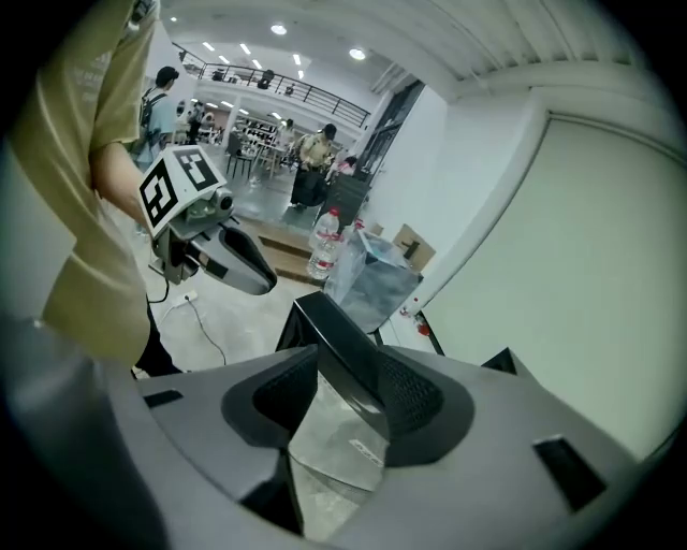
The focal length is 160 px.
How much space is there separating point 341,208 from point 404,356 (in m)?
2.360

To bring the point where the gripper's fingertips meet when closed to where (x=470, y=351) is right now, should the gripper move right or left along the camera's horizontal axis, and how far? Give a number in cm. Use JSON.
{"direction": "right", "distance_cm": 85.1}

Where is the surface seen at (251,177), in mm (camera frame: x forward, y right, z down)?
(2867, -2002, -1924)

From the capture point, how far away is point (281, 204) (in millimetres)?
2613

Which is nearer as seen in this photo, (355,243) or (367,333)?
(355,243)

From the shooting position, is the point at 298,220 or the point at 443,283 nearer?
the point at 443,283

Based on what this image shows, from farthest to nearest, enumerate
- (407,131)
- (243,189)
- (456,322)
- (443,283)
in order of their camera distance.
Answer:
(243,189) > (407,131) > (443,283) > (456,322)

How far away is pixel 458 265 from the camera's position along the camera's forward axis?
1155 mm

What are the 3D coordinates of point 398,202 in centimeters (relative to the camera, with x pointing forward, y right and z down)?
(191.2, 65.4, -84.1)

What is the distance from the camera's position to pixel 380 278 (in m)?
1.133

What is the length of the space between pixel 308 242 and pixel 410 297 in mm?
1378

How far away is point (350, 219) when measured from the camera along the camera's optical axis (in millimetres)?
2376

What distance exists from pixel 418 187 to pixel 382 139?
379.8 cm

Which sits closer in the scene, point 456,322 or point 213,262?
point 213,262

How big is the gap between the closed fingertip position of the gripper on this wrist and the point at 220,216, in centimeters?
20.3

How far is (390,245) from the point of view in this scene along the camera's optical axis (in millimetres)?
1512

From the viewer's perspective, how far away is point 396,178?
2.122 meters

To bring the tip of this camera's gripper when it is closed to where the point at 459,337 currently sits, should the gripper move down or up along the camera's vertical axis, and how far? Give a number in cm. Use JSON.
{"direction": "down", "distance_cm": 44.6}

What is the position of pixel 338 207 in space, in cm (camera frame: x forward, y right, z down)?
(224.0, -11.7, -87.9)

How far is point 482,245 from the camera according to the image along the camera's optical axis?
101.7 centimetres

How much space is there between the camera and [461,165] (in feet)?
3.627

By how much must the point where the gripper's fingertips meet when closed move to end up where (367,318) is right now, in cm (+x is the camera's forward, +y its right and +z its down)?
(130.5, 19.3, 38.9)

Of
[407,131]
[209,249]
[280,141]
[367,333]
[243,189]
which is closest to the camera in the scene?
[209,249]

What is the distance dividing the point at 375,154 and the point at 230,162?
3.858 meters

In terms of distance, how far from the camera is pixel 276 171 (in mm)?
3985

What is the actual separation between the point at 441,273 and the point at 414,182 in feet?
3.879

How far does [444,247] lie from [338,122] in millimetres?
6543
